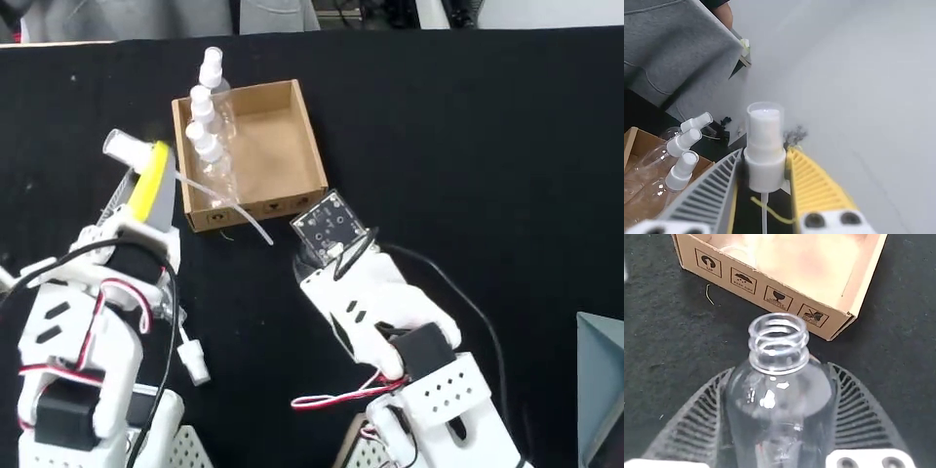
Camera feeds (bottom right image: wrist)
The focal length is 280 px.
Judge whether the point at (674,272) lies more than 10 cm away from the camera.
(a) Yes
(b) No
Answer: a
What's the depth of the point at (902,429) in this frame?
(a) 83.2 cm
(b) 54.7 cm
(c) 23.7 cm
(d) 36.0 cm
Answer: c
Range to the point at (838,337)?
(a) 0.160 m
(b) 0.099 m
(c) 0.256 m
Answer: c
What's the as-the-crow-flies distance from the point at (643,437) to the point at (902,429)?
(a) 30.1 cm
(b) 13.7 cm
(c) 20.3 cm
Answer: c
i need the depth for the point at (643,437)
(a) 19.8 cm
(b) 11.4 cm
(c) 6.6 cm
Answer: a
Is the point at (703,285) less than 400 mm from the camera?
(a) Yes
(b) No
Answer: a
